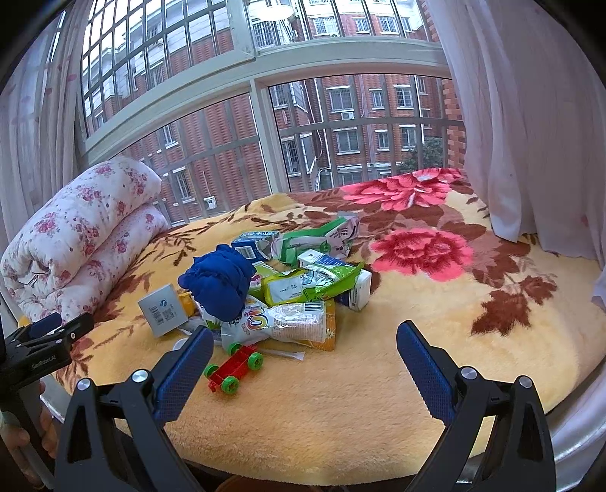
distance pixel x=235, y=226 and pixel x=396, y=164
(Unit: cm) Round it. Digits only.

59

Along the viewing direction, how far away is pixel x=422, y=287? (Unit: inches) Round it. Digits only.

13

